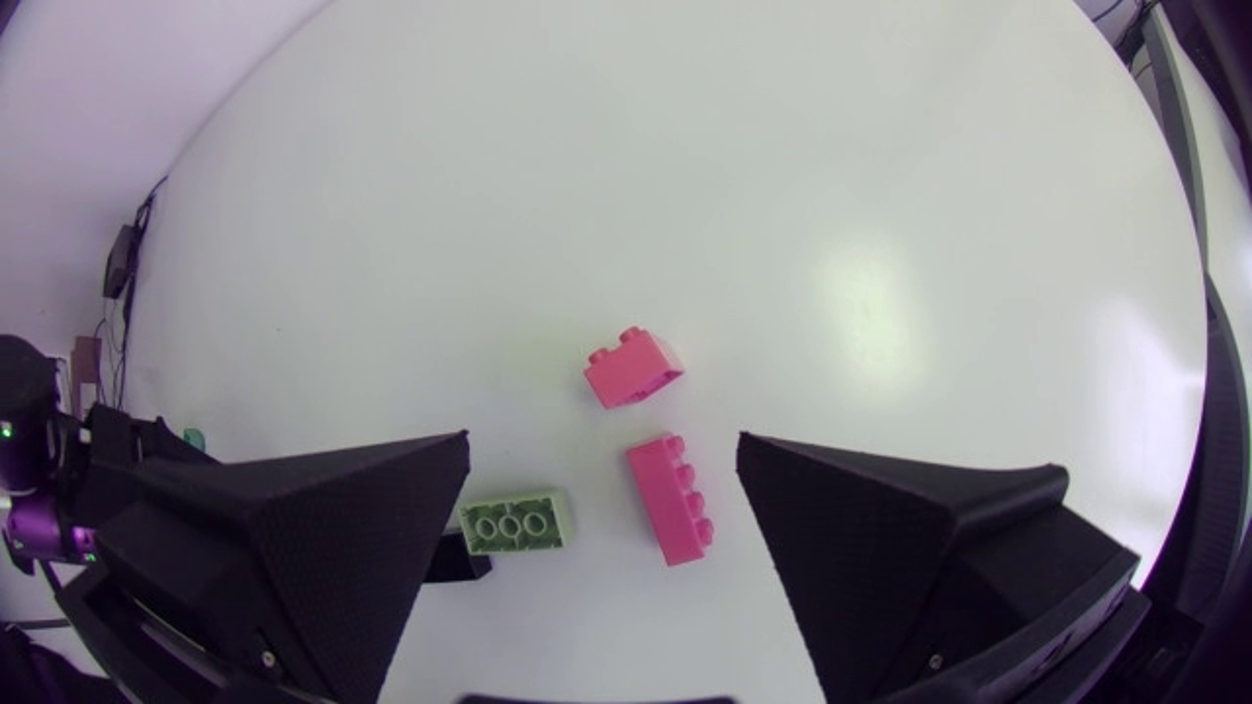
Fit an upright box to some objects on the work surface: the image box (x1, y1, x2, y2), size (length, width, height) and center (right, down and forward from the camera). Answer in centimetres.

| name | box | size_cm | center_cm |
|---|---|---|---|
| green toy brick | [458, 489, 573, 555] | [6.8, 3.4, 2.4] | [-6.1, 9.7, 23.8] |

